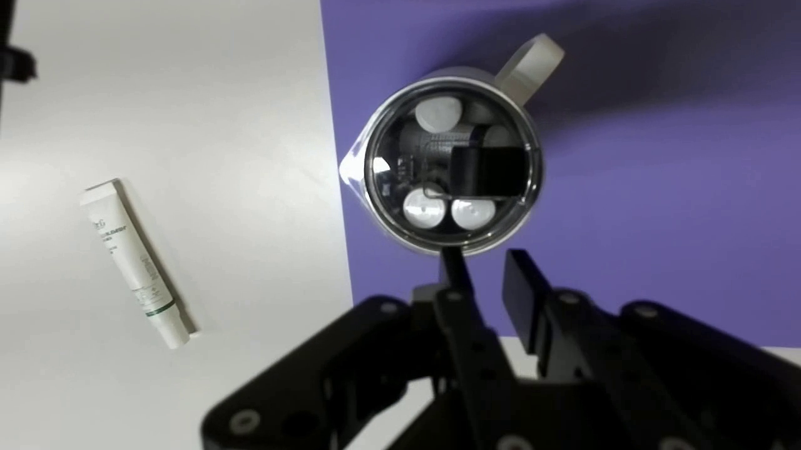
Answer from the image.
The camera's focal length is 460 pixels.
Question: To push the lid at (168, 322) closer to the black slider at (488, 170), which way in the camera image should the gripper shove it, right or left?
Answer: Right

Question: If the lid and the black slider swapped places, on which side of the lid would the black slider then be in the image, left or right?
Answer: Left

Question: Advising a photographer using on-camera flash on two matching objects: which risks being overexposed, the lid or the black slider?
Answer: The black slider

Question: Reading the picture as a north-up map, is the black slider further north than the lid?
Answer: Yes

Question: Adding atmospheric haze in post, where far objects fade toward gray, which of the black slider or the lid would fade more toward gray?
Answer: The lid

Question: If the photo were flipped upside down, which of the black slider or the lid would end up nearer the bottom edge?
Answer: The black slider

